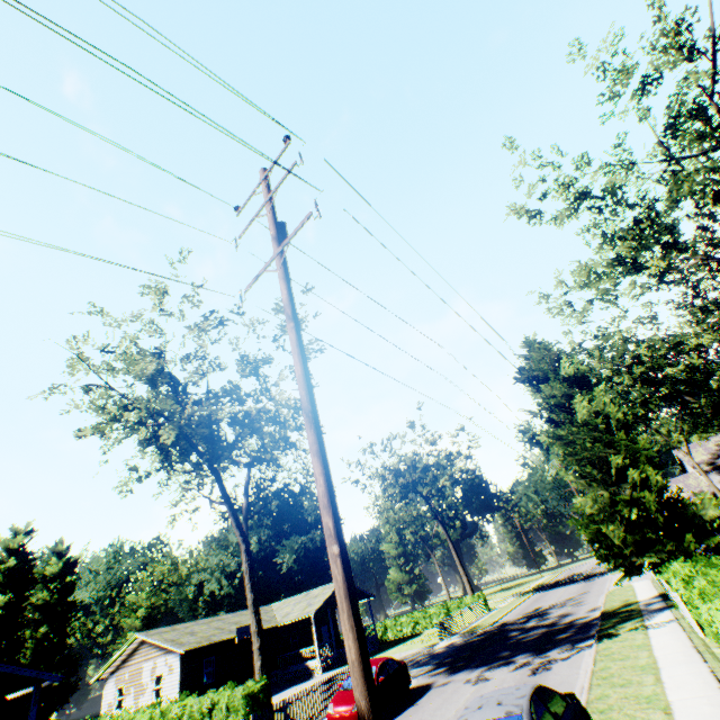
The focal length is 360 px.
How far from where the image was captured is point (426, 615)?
4153 centimetres

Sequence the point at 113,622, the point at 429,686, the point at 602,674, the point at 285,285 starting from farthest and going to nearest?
the point at 113,622 > the point at 429,686 > the point at 602,674 > the point at 285,285

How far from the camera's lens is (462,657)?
20.2m

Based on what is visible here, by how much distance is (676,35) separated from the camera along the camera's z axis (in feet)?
46.6

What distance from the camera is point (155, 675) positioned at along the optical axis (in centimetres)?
2823

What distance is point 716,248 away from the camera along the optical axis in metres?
21.4

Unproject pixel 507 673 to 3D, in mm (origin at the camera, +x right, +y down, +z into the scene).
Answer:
(6071, 12858, 14773)

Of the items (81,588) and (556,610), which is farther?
(81,588)

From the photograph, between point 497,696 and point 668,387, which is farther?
point 668,387

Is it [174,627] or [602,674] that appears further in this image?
[174,627]

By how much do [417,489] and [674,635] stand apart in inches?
1290

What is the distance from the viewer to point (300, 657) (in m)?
36.1

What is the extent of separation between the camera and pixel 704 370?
38906mm

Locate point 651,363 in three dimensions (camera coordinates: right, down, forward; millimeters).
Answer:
(32894, 444, 40562)

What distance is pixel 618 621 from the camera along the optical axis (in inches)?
674

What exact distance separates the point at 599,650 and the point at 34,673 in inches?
901

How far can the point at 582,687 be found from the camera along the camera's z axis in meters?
11.0

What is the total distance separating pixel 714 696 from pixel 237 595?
5453 centimetres

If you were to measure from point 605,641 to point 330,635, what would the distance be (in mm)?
35151

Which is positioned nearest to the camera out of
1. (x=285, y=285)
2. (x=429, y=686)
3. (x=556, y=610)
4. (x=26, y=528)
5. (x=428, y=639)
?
(x=285, y=285)

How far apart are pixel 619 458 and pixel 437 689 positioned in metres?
14.7

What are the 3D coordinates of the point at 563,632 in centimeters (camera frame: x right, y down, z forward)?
(1065, 1430, 1888)

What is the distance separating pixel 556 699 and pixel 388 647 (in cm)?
3565
